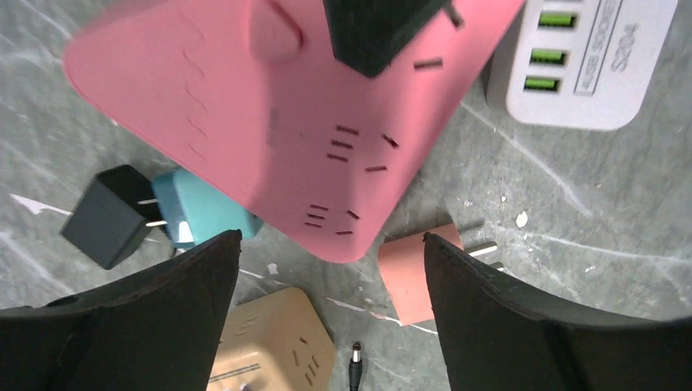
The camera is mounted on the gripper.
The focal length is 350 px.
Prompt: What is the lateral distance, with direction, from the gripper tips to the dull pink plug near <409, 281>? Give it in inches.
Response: 1.5 to the right

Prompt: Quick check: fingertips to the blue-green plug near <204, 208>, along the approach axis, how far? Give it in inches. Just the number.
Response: 1.0

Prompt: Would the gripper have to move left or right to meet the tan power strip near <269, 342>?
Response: left

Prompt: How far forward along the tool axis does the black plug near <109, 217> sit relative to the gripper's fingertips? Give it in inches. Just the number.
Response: 1.1

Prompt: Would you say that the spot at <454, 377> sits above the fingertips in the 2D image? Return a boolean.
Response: false

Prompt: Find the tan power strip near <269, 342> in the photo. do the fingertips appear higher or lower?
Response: higher

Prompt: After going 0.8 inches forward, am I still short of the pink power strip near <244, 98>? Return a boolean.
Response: false

